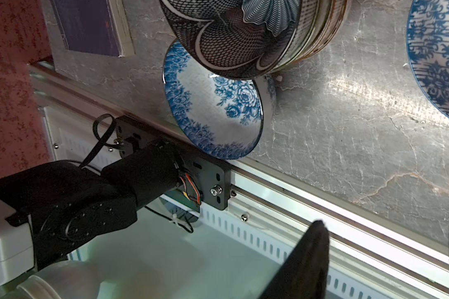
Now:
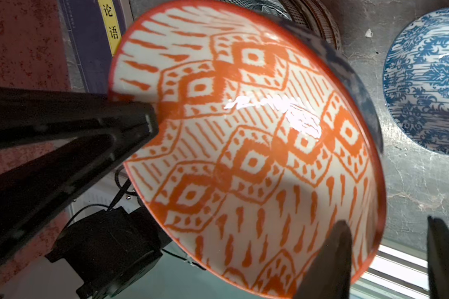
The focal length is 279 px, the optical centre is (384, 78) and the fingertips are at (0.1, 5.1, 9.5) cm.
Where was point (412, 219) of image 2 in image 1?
[423, 203]
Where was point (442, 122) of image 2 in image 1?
out of view
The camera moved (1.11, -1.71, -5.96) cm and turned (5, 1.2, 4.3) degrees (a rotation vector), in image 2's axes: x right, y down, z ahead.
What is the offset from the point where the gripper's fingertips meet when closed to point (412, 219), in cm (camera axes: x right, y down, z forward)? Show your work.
Same point in image 1: (423, 203)
Lens distortion: small
Without the rotation = (423, 203) rotated by (-5, -1.2, -4.3) degrees = (429, 230)
Disparity in x = 429 - 412 = 17 px
Pixels from centre = 429 - 384 = 45 px
Depth = (focal length × move right - pixels from centre × move ahead) / disparity = (279 × 1.11 - 45 × (-5.96)) / 17 = (309.69 - (-268.2)) / 17 = 577.89 / 17 = 34.0 cm
Right of the camera ≈ 3.4 cm
Down from the camera ≈ 16.1 cm
From the fingertips = (right, down, depth) - fingertips = (3.4, 16.1, 34.0) - (0.1, 5.1, 9.5) = (3.3, 11.0, 24.5) cm
Between the fingers? no
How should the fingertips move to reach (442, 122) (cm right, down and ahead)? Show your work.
Same point in image 1: out of view, so can't triangulate
Depth by eye ≈ 27.2 cm
Right of the camera ≈ 5.6 cm
Down from the camera ≈ 4.0 cm
From the fingertips = (right, down, depth) - fingertips = (5.6, 4.0, 27.2) - (0.1, 5.1, 9.5) = (5.5, -1.1, 17.7) cm
Between the fingers? no
